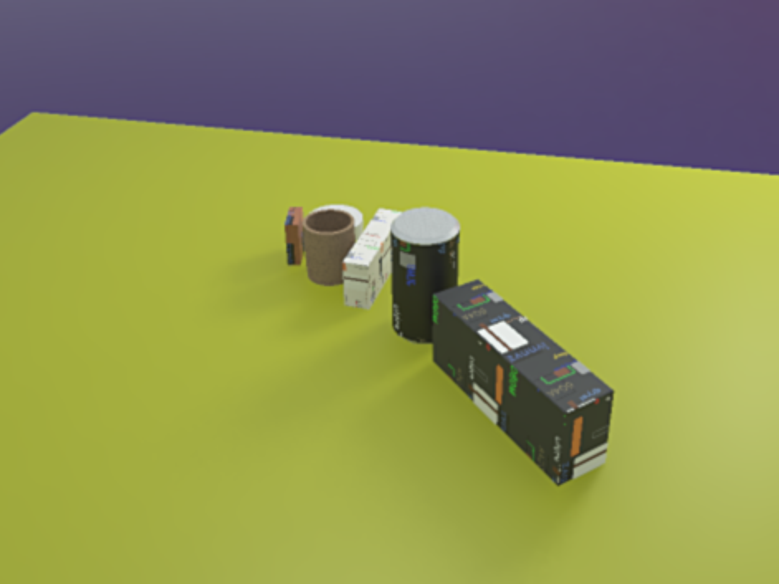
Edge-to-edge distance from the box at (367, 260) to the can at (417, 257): 3cm
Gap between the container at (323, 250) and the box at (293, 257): 1cm
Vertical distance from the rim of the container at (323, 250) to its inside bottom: 6cm
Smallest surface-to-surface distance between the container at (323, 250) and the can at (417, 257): 8cm
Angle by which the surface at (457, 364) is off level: 90 degrees
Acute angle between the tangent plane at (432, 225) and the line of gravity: 90 degrees
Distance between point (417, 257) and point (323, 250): 16cm
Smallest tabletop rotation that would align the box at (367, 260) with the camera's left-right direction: 72 degrees
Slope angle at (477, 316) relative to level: 0 degrees
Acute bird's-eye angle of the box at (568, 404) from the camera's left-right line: 60 degrees
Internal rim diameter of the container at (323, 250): 5cm
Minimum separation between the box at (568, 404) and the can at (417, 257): 2cm
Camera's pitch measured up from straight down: 56 degrees
